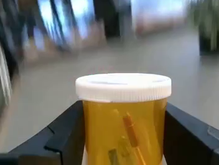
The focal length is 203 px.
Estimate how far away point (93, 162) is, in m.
0.09
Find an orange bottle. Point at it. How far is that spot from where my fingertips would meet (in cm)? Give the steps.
Where the fingertips would meet: pixel (126, 112), depth ≈ 10.9 cm
Orange bottle: pixel (124, 130), depth ≈ 8.3 cm
Forward = object depth - fingertip depth = 8.3 - 10.9 = -2.6 cm
Right of the fingertips ≈ -0.3 cm
Down from the fingertips ≈ 0.3 cm
Total distance = sqrt(forward^2 + right^2 + down^2) = sqrt((-2.6)^2 + (-0.3)^2 + 0.3^2) = 2.6 cm
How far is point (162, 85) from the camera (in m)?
0.08
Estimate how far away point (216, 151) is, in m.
0.06
